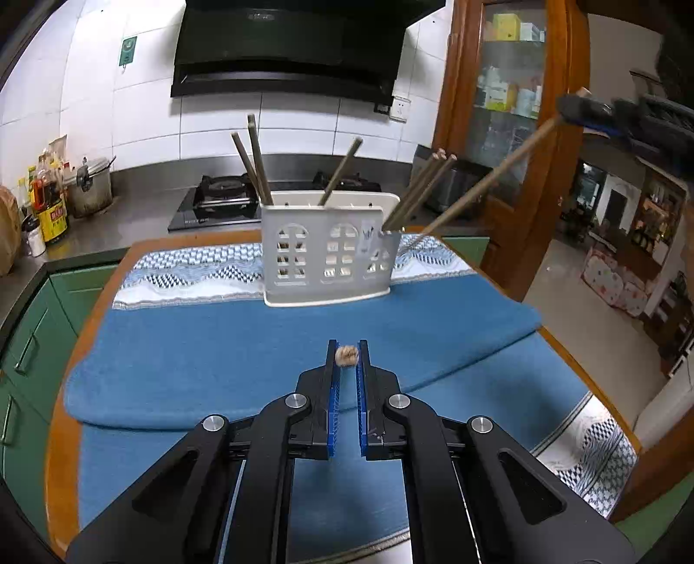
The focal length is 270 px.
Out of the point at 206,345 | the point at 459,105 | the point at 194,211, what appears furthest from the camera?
the point at 459,105

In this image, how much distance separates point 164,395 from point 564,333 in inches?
103.40

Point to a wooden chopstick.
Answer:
[346, 356]

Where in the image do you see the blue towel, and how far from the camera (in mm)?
[217,347], 279 mm

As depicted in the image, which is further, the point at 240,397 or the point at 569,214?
the point at 569,214

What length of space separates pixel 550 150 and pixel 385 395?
104.2cm

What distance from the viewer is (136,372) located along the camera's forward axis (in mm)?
215

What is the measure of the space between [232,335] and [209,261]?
18.8 centimetres

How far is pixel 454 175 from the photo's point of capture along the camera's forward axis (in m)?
0.82

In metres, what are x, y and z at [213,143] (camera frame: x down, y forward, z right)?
(-0.543, 0.860, -0.540)

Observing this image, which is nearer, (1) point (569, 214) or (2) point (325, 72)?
(2) point (325, 72)

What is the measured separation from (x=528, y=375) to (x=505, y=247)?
2.580 ft

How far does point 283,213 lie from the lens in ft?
0.94

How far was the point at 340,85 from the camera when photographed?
2.813 ft

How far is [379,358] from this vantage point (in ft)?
1.00

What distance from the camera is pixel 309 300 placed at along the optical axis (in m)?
0.37

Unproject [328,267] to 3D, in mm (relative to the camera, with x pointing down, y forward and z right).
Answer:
(-17, 348, -28)

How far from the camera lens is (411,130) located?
1.13 m

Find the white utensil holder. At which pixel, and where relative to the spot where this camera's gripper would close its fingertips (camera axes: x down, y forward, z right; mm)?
(330,251), offset (-71, 203, -24)

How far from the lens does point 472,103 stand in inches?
37.88
